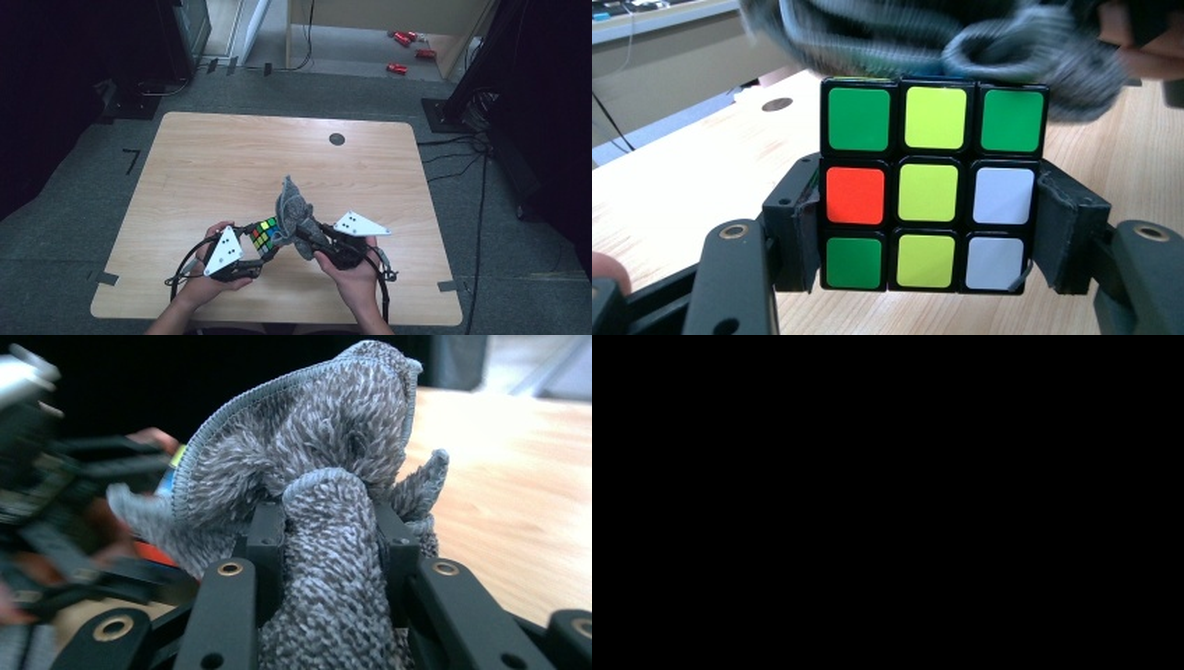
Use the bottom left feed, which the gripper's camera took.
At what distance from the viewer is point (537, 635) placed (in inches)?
2.48

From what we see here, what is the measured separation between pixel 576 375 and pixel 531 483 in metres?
1.51

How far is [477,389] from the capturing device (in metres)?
1.74

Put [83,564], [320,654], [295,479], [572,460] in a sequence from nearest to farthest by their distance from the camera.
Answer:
[320,654] → [295,479] → [83,564] → [572,460]

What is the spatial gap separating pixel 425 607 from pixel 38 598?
5.97 inches

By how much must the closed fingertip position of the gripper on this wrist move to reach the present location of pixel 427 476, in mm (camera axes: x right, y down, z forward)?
(43, -17, 5)

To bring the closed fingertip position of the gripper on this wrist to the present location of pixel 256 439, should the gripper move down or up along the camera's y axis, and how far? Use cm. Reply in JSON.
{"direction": "up", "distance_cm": 3.1}

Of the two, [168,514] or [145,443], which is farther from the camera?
[145,443]

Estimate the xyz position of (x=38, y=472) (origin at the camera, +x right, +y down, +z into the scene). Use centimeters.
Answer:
(-13.1, -1.5, 15.4)

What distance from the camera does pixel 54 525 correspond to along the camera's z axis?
0.484ft

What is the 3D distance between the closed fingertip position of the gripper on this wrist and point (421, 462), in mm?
285

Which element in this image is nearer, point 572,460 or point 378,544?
point 378,544

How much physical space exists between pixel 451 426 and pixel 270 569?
1.332 ft

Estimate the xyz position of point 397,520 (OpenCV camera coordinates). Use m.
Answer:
(0.031, 0.005, 0.092)

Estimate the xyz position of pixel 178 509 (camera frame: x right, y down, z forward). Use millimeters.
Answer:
(-44, 3, 114)

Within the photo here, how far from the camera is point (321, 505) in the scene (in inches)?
3.66

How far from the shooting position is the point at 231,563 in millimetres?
74

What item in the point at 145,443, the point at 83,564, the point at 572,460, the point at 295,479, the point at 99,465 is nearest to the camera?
the point at 295,479

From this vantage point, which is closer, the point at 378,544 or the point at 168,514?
the point at 378,544

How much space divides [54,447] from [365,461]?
16.4 cm

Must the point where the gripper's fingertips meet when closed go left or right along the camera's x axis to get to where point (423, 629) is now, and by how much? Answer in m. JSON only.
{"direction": "right", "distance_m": 0.020}

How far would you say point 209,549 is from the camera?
122mm

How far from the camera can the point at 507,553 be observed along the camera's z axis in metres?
0.24

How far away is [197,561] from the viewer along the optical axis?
12.0 centimetres

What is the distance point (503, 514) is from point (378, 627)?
10.11 inches

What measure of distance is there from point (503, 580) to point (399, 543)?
0.637ft

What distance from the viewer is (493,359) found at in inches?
84.31
